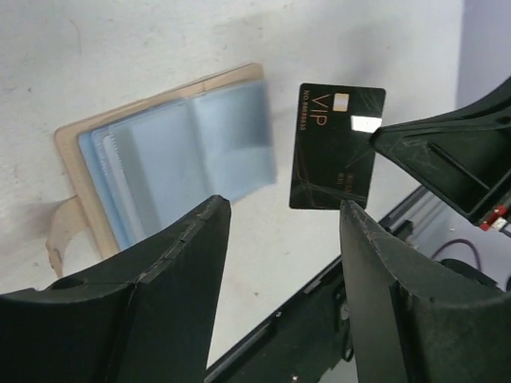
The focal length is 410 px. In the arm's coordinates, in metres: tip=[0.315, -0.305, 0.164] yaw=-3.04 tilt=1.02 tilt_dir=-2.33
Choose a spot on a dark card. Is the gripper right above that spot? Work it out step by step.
Dark card: at (338, 121)
Going straight down, the gripper lands at: (95, 141)
Error right in the picture ~ 0.108 m
Error up in the picture ~ 0.009 m
Picture right, in the arm's axes = (cos(yaw), sin(yaw)) = (cos(-3.04), sin(-3.04)) = (-0.995, -0.101)
Picture up, in the arm's axes = (-sin(yaw), cos(yaw)) = (0.101, -0.995)
Move = error right * picture right + error up * picture up = 0.108 * (-0.995, -0.101) + 0.009 * (0.101, -0.995) = (-0.107, -0.020) m
Goal = tip + move = (0.315, -0.305) + (-0.107, -0.020) = (0.208, -0.325) m
Length of the move = sqrt((-0.107)**2 + (-0.020)**2) = 0.109 m
Lined up (within 0.02 m)? 0.109 >= 0.02, so no
